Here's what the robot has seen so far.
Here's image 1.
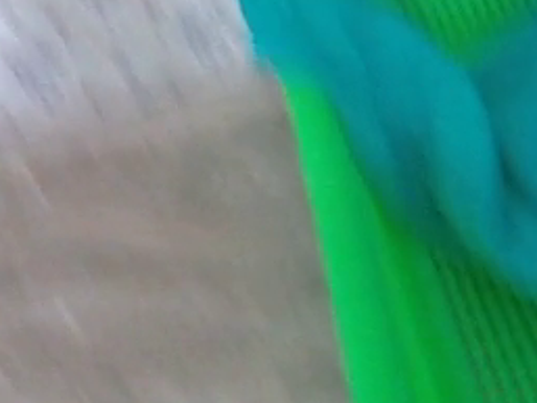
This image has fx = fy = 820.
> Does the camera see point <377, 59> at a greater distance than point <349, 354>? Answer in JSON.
{"answer": true}
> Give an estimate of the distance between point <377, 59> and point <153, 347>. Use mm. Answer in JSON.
{"answer_mm": 174}
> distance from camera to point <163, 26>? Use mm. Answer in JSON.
{"answer_mm": 496}
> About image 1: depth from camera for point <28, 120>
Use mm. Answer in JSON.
{"answer_mm": 529}
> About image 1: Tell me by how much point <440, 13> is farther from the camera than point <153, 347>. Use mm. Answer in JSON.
{"answer_mm": 62}
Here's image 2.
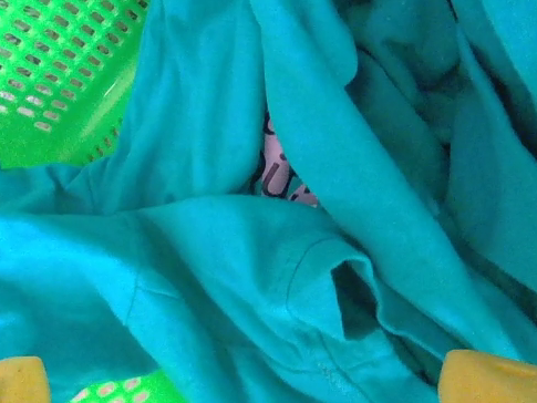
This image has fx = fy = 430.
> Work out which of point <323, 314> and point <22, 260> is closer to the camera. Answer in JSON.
{"answer": "point <323, 314>"}
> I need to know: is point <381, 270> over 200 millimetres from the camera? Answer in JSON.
{"answer": false}
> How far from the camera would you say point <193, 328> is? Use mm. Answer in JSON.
{"answer_mm": 155}
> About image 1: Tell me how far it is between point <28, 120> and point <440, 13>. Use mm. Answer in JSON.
{"answer_mm": 269}
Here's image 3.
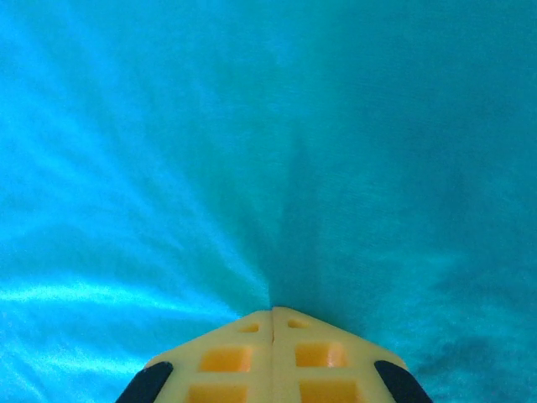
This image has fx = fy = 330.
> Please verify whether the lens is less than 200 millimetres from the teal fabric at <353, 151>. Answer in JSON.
{"answer": true}
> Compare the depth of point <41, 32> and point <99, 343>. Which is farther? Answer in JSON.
{"answer": "point <99, 343>"}
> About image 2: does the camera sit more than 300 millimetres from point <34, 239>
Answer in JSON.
{"answer": false}
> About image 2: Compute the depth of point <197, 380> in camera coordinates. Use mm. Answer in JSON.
{"answer_mm": 150}
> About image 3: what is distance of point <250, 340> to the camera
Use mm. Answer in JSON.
{"answer_mm": 73}
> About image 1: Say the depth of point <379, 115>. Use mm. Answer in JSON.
{"answer_mm": 392}
